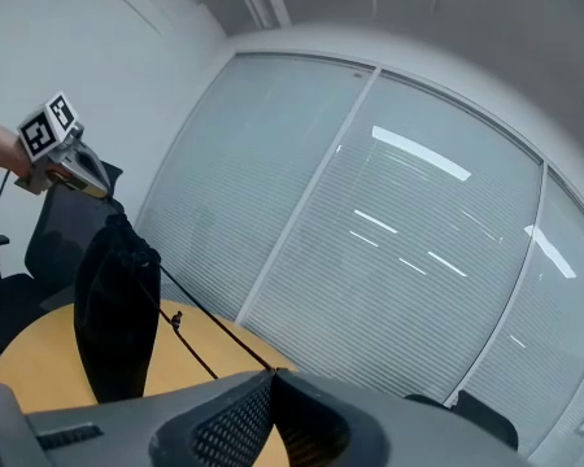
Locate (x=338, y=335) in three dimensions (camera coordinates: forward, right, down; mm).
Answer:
(764, 206, 433)

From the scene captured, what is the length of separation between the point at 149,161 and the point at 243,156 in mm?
705

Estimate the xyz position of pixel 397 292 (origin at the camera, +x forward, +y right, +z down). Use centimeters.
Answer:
(74.3, 44.5, 23.1)

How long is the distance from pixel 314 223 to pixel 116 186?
128.3 centimetres

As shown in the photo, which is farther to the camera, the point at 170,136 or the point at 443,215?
the point at 170,136

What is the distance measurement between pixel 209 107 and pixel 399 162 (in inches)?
48.23

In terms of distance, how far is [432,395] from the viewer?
592 millimetres

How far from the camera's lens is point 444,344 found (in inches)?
25.21

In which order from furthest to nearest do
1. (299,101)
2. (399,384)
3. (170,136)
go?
(170,136), (299,101), (399,384)

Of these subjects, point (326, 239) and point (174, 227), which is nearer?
point (326, 239)

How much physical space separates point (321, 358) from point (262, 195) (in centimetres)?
83.0

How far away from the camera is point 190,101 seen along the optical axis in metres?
1.227

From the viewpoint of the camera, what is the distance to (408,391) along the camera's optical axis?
62.8 centimetres

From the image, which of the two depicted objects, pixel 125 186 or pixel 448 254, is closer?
pixel 448 254

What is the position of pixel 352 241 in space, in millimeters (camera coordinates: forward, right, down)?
(835, 260, 32)

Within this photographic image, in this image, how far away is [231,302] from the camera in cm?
92.3

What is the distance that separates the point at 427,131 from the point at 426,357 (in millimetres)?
1045

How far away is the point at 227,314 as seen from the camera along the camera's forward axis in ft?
3.006

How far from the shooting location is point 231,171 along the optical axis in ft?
3.483

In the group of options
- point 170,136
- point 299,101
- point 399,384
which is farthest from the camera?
point 170,136

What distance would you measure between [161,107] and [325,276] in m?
1.487

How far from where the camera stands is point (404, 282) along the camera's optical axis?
746 millimetres

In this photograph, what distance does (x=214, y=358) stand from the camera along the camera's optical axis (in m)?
0.529
